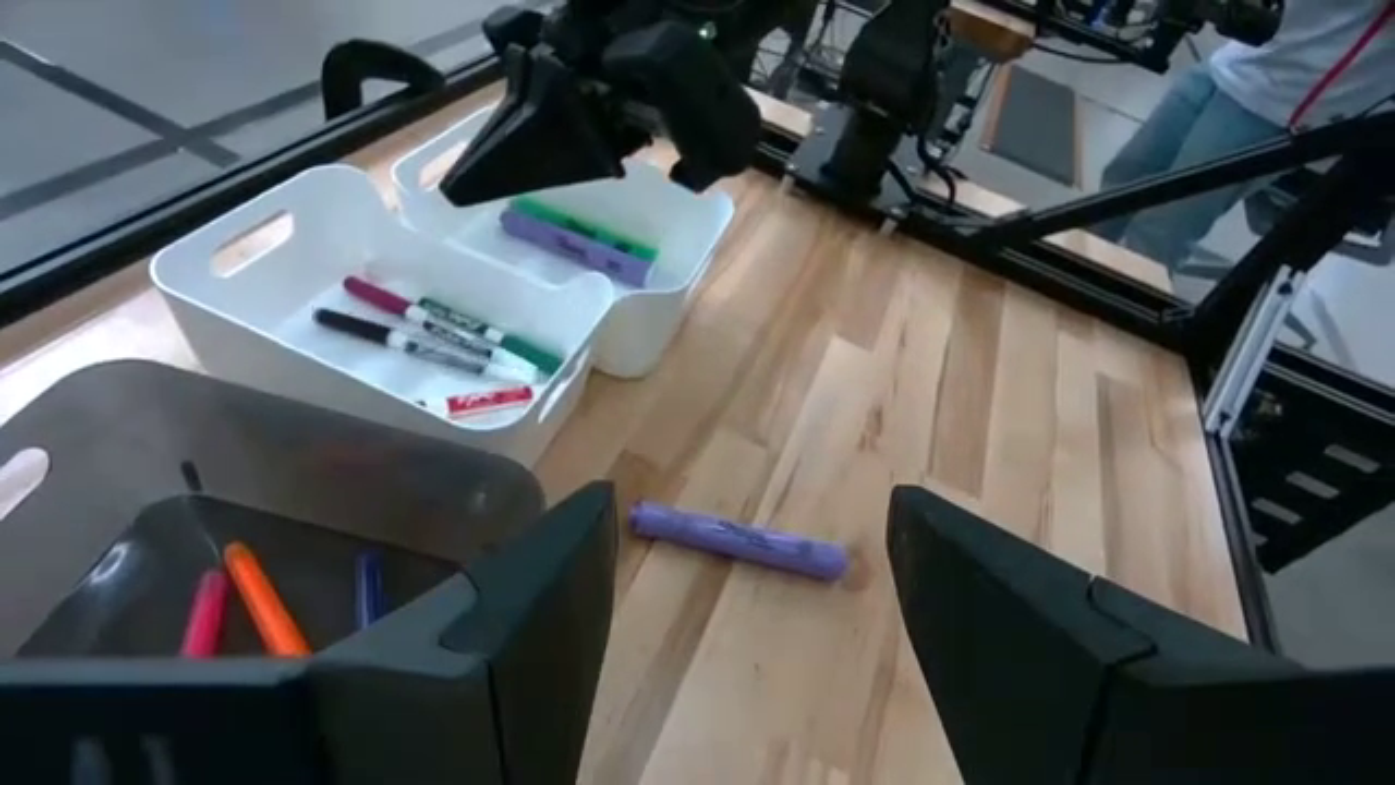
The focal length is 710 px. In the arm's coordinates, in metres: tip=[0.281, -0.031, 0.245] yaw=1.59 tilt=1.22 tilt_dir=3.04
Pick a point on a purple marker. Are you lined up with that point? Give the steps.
Purple marker: pixel (777, 548)
Going straight down, the gripper lands: below the picture
Offset right in the picture ≈ 0.097 m
Offset up in the picture ≈ 0.166 m
Picture right, in the arm's axes = (cos(yaw), sin(yaw)) = (cos(1.59), sin(1.59)) = (-0.019, 1.000)
Picture up, in the arm's axes = (-sin(yaw), cos(yaw)) = (-1.000, -0.019)
Move = offset right × picture right + offset up × picture up = 0.097 × (-0.019, 1.000) + 0.166 × (-1.000, -0.019) = (-0.168, 0.094) m
Target = tip + move = (0.281, -0.031) + (-0.168, 0.094) = (0.113, 0.063) m
Length of the move = √((-0.168)² + 0.094²) = 0.193 m
Lined up (within 0.02 m)? 0.193 ≥ 0.02, so no
